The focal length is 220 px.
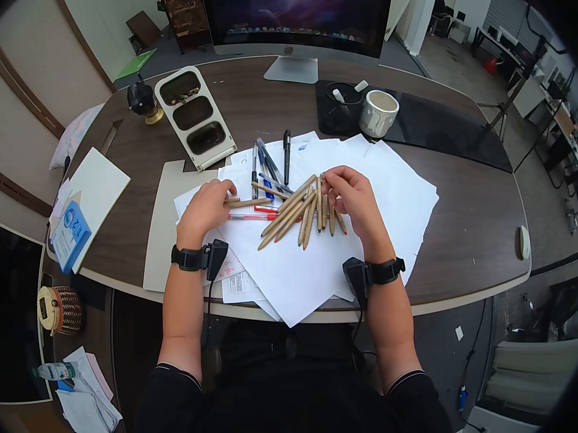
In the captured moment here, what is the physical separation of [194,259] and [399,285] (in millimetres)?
332

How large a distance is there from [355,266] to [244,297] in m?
0.20

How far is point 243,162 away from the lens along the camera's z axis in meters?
0.48

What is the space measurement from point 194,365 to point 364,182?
0.40m

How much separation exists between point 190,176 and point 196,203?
0.18m

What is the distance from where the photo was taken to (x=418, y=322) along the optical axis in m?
1.08

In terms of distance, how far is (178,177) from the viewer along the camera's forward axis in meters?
0.48

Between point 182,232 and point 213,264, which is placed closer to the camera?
point 182,232

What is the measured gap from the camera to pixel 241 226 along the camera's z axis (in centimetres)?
42.9

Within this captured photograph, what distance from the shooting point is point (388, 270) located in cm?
31.5

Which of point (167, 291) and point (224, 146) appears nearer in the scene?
point (167, 291)

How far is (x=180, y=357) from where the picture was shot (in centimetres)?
25.7

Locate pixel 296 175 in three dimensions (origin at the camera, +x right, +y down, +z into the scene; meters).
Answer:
(0.016, -0.085, 0.462)

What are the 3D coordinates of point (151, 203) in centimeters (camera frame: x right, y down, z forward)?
(-32.9, -3.3, 45.7)

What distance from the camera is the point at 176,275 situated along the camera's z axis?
0.31m

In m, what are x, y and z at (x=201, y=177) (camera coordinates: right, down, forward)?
(-0.199, -0.090, 0.477)

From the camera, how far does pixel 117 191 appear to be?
18.68 inches

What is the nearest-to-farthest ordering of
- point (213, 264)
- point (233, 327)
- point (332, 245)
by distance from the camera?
point (213, 264) < point (332, 245) < point (233, 327)

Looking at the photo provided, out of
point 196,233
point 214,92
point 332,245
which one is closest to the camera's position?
point 196,233

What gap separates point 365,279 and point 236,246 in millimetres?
244

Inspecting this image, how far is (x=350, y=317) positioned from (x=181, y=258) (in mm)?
323

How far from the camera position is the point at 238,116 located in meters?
0.56

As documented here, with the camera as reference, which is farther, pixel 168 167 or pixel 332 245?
pixel 168 167
